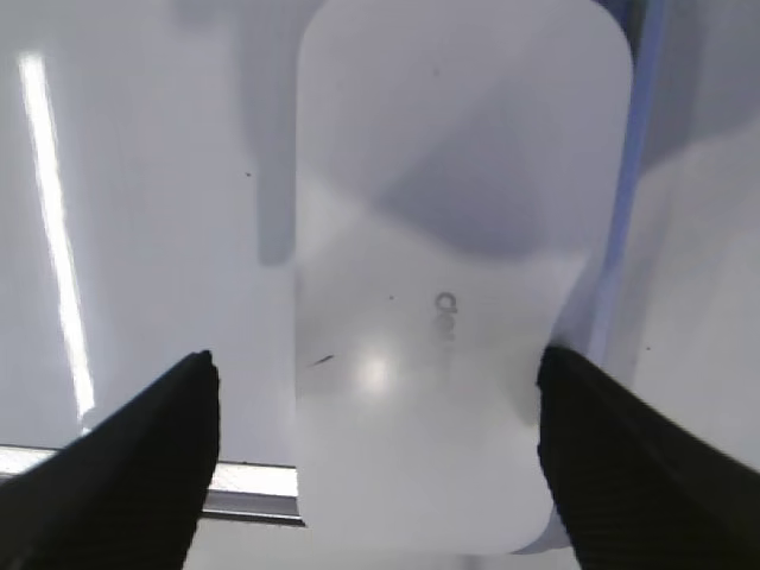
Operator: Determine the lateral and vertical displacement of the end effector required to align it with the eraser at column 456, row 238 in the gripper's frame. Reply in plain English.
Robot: It's 0.016 m to the right and 0.030 m up.
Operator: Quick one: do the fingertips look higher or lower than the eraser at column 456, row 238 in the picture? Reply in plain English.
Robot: In the picture, the fingertips appear lower than the eraser at column 456, row 238.
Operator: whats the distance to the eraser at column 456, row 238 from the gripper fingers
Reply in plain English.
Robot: Distance is 0.035 m.
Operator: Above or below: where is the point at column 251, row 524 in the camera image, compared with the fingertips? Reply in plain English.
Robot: The point at column 251, row 524 appears below the fingertips in the camera image.
